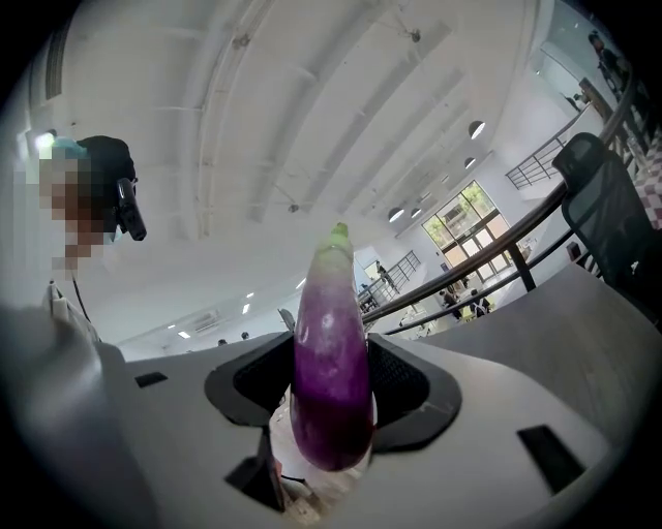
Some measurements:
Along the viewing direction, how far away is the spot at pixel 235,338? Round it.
About 5.1 metres.
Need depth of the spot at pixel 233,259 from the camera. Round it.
About 2.6 metres.
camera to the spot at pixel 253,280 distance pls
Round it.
About 2.7 metres.
